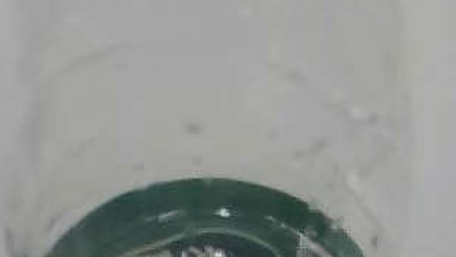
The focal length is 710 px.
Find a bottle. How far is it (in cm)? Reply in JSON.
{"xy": [203, 133], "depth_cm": 28.5}
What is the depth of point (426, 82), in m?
0.32
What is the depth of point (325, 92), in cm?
30.8
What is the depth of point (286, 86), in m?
0.31
